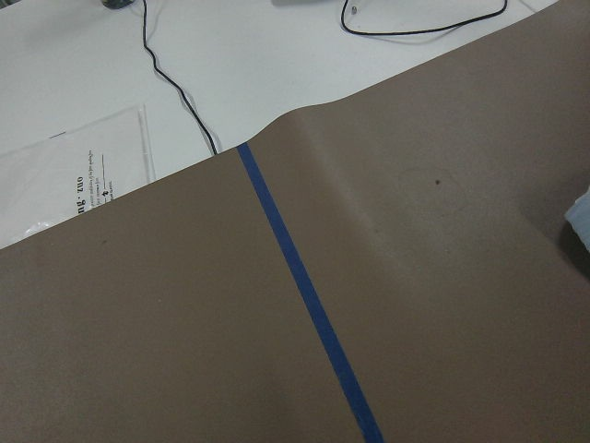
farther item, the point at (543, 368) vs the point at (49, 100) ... The point at (49, 100)
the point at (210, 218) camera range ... 342 mm
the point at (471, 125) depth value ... 338 mm
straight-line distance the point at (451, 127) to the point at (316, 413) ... 235 mm
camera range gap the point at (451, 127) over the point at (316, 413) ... 86 mm
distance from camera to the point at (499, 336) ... 256 mm
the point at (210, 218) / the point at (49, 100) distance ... 460 mm
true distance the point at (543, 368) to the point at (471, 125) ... 186 mm
